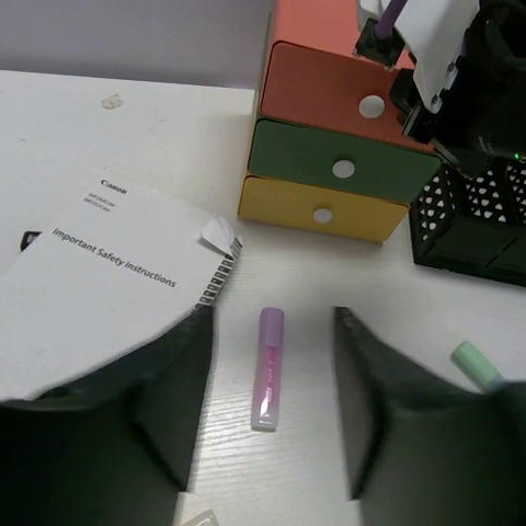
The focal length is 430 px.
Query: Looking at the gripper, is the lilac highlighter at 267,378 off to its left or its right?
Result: left
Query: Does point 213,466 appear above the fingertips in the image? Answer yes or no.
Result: no
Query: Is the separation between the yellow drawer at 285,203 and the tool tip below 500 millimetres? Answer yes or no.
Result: yes
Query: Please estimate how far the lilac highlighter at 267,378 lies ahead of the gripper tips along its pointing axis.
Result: 90 millimetres
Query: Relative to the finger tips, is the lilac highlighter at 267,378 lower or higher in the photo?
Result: lower
